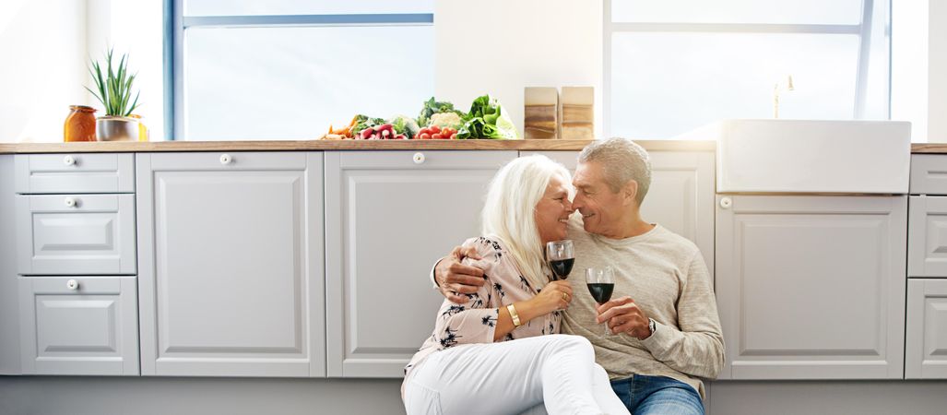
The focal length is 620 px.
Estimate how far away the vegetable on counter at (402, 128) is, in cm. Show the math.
Edges: (393, 127), (419, 127)
Real span ≈ 9.6 cm
Span in the image = 419 - 393 = 26 px
Depth = focal length · real span / span in the image = 620 · 9.6 / 26 = 228.9 cm
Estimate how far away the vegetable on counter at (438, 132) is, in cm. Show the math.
Edges: (417, 133), (457, 132)
Real span ≈ 13.7 cm
Span in the image = √((457 - 417)² + (133 - 132)²) = 40 px
Depth = focal length · real span / span in the image = 620 · 13.7 / 40 = 212.3 cm
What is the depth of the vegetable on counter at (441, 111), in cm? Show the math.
Edges: (419, 112), (466, 114)
Real span ≈ 18.5 cm
Span in the image = √((466 - 419)² + (114 - 112)²) = 47 px
Depth = focal length · real span / span in the image = 620 · 18.5 / 47 = 244.0 cm
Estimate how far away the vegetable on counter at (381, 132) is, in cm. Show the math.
Edges: (354, 138), (408, 138)
Real span ≈ 18.6 cm
Span in the image = 408 - 354 = 54 px
Depth = focal length · real span / span in the image = 620 · 18.6 / 54 = 213.6 cm
